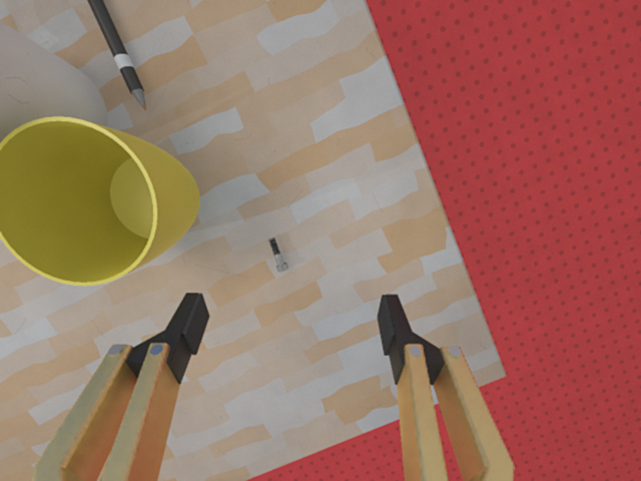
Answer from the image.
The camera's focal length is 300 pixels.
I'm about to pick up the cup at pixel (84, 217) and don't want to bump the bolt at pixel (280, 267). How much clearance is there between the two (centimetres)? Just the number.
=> 4.8
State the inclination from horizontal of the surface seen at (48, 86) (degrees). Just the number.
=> 86
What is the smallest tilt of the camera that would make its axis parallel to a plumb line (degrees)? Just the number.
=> 11
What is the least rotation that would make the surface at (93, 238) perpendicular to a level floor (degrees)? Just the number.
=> 7
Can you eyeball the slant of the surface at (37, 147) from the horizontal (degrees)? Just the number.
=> 89
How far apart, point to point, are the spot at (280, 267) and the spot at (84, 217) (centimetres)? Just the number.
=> 11.8
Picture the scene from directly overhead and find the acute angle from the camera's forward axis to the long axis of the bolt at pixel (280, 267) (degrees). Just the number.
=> 15
